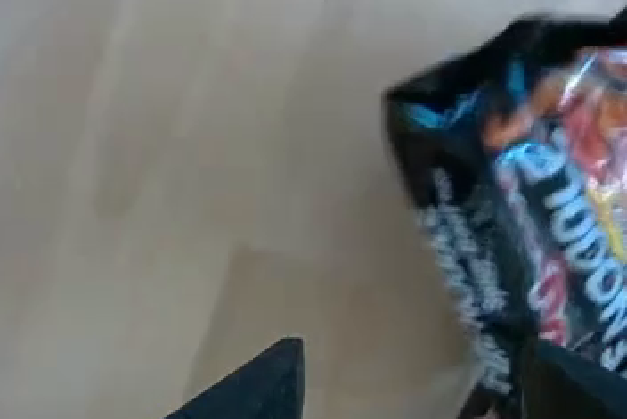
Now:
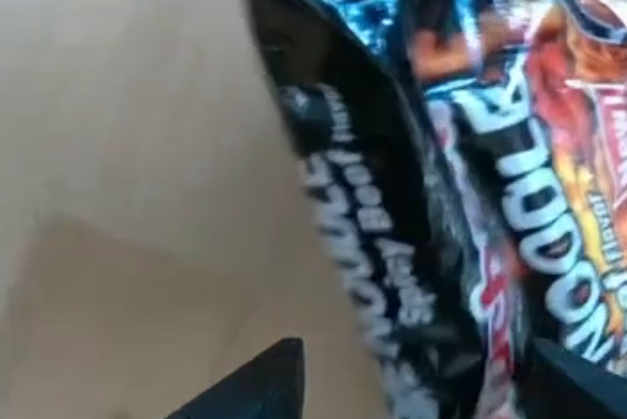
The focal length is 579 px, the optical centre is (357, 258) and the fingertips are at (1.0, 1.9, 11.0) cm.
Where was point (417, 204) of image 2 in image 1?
[493, 236]
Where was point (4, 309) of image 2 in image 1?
[211, 310]
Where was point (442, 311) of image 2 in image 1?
[511, 301]
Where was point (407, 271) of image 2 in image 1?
[487, 277]
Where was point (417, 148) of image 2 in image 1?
[492, 200]
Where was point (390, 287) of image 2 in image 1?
[477, 286]
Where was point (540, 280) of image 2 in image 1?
[579, 276]
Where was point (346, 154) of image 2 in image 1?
[448, 207]
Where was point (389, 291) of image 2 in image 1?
[476, 289]
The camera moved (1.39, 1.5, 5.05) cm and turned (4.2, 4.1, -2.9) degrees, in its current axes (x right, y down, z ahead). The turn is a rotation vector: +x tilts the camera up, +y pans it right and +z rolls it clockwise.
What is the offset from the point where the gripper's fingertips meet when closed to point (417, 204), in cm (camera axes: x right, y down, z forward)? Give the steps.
Match in image 1: (493, 236)
Lens distortion: small
Corrected for the turn = (493, 236) rotated by (-4.2, -4.1, 2.9) degrees = (450, 284)
Shift in y = 284 - 204 = 80 px
Pixels from centre = 284 - 258 = 26 px
Depth = (focal length * move down - pixels from centre * move ahead) / shift = (579 * 1.5 - 26 * 5.05) / 80 = (868.5 - 131.3) / 80 = 737.2 / 80 = 9.2 cm
Right of the camera = (x - centre x) * depth / focal length = (417 - 357) * 9.2 / 579 = 1.0 cm
Down from the camera = (y - centre y) * depth / focal length = (204 - 258) * 9.2 / 579 = -0.9 cm
Offset = (right, down, depth) - fingertips = (1.0, -0.9, 9.2) - (1.0, 1.9, 11.0) = (0.0, -2.8, -1.8) cm
Between the fingers? no
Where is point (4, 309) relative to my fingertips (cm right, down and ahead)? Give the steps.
Match in image 1: (211, 310)
Lens distortion: small
Corrected for the turn = (211, 310) rotated by (-4.2, -4.1, 2.9) degrees = (161, 346)
Shift in x = 161 - 4 = 157 px
Pixels from centre = 161 - 357 = -196 px
Depth = (focal length * move right - pixels from centre * move ahead) / shift = (579 * 1.39 - (-196) * 5.05) / 157 = (804.81 - (-989.8)) / 157 = 1794.61 / 157 = 11.4 cm
Right of the camera = (x - centre x) * depth / focal length = (4 - 357) * 11.4 / 579 = -7.0 cm
Down from the camera = (y - centre y) * depth / focal length = (309 - 258) * 11.4 / 579 = 1.0 cm
Offset = (right, down, depth) - fingertips = (-7.0, 1.0, 11.4) - (1.0, 1.9, 11.0) = (-8.0, -0.9, 0.4) cm
Between the fingers? no
